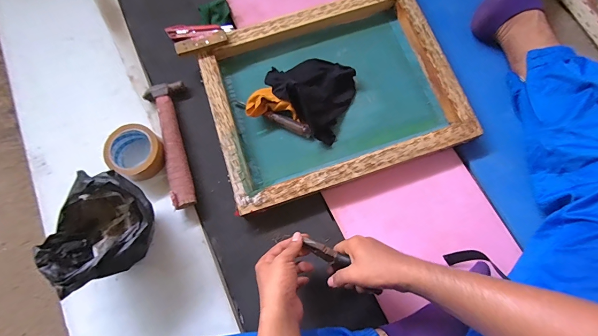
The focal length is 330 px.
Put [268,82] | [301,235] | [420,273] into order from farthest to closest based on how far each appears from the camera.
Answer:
[268,82] > [301,235] > [420,273]

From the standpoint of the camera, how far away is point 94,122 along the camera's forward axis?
67.3 cm

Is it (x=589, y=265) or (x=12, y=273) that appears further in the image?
(x=12, y=273)

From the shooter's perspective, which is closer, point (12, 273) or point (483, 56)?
point (12, 273)

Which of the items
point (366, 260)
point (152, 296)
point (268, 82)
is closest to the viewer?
point (366, 260)

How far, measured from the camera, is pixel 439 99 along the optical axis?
0.656 meters

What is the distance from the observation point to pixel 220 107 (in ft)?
2.086

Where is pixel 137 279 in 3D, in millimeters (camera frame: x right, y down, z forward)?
(-289, 199, 585)

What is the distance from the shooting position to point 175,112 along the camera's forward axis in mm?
653

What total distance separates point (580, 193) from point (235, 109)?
0.593 metres

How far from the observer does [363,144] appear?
2.124 ft

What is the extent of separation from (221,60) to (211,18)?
0.106m

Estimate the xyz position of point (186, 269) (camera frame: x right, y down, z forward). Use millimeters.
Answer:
(-203, 184, 596)

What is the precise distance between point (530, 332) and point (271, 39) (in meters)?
0.626

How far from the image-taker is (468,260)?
1.837 feet

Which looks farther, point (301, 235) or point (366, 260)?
point (301, 235)

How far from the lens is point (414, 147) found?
0.604 metres

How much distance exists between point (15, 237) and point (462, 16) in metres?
1.004

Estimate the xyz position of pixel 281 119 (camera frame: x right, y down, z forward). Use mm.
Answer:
(-35, -95, 643)

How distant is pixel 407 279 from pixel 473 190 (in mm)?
282

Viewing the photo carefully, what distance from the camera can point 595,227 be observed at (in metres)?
0.445

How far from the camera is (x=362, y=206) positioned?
2.006 ft

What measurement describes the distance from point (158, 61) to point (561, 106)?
759 millimetres
